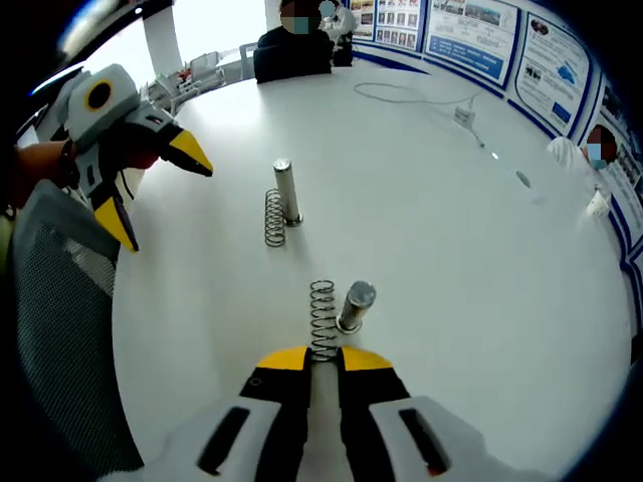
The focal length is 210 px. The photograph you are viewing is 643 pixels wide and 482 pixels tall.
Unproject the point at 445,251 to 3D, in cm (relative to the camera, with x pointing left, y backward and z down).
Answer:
(-10.1, -15.7, 0.3)

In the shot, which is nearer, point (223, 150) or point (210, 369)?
point (210, 369)

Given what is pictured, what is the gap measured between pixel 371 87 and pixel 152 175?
495 mm

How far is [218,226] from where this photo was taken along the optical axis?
0.569ft

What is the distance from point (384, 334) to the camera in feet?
0.411

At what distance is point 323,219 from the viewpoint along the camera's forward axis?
0.175 metres

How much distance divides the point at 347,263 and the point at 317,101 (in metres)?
0.335

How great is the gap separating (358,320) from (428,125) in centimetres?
34.8

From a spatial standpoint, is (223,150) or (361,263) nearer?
(361,263)

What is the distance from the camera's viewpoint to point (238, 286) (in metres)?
0.144

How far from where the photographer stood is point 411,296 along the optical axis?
13.8 centimetres

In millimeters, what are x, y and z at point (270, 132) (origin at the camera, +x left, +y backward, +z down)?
(77, -263, -165)

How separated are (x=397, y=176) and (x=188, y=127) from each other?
0.416 m

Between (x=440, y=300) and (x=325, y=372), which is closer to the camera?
(x=325, y=372)

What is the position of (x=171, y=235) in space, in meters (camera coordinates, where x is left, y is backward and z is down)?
(0.153, -0.170, -0.012)

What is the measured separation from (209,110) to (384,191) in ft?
1.453

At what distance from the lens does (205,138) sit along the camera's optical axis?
0.901ft

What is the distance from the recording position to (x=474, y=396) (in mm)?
94

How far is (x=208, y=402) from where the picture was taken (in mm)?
98

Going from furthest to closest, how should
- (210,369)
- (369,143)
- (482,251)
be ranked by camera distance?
(369,143) → (482,251) → (210,369)

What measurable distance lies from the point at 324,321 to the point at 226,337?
6.8 cm

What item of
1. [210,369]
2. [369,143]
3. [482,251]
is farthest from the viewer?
[369,143]

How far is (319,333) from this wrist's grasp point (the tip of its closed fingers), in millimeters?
10

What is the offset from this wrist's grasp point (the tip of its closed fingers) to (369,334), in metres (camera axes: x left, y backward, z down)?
(-0.024, 0.000, -0.006)

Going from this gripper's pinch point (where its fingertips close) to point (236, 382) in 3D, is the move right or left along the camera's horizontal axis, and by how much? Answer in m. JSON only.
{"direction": "left", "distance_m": 0.061}

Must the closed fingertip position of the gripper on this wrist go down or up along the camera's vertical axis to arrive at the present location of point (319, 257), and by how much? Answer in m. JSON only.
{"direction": "up", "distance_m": 0.055}

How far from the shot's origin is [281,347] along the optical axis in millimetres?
121
